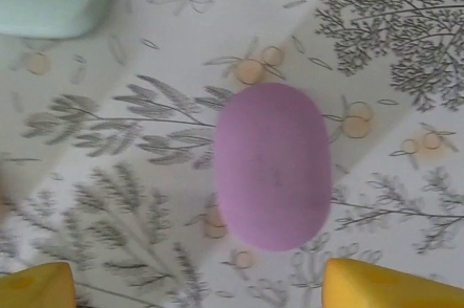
> Sideways move to line up with the mauve pebble-shaped plastic charging case at (272, 166), please. Use centimetres.
2.6 centimeters to the right to line up with the mauve pebble-shaped plastic charging case at (272, 166).
> Would moving the gripper 10 centimeters in its pointing direction leave it still before the mauve pebble-shaped plastic charging case at (272, 166)?
no
